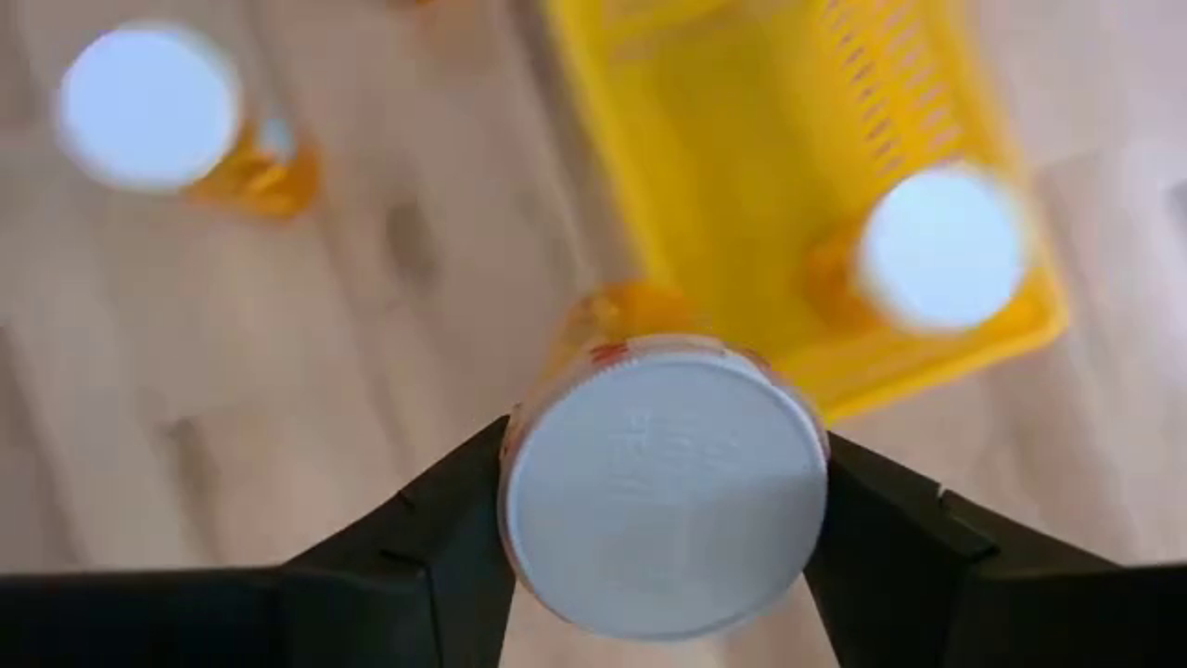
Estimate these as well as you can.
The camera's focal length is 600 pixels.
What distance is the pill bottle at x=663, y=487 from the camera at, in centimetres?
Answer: about 8.1 centimetres
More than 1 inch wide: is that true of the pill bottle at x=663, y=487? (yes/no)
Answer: yes
